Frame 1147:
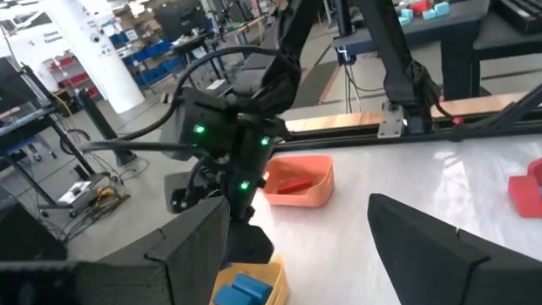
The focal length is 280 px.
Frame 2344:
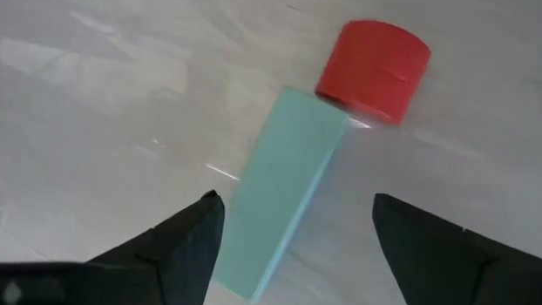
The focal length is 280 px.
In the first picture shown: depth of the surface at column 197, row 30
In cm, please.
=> The z-distance from the camera to the surface at column 197, row 30 is 383.9 cm.
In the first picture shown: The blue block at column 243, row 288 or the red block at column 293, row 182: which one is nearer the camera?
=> Of the blue block at column 243, row 288 and the red block at column 293, row 182, nearest the camera position is the blue block.
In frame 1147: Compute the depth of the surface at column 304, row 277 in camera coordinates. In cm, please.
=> Measured from the camera, the surface at column 304, row 277 is 42.8 cm away.
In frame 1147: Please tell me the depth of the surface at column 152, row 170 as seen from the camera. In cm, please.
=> The distance between the lens and the surface at column 152, row 170 is 303.3 cm.
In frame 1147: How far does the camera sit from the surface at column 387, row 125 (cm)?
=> The distance between the camera and the surface at column 387, row 125 comes out to 66.0 cm.
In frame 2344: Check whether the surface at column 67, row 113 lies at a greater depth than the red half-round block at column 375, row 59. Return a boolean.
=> true
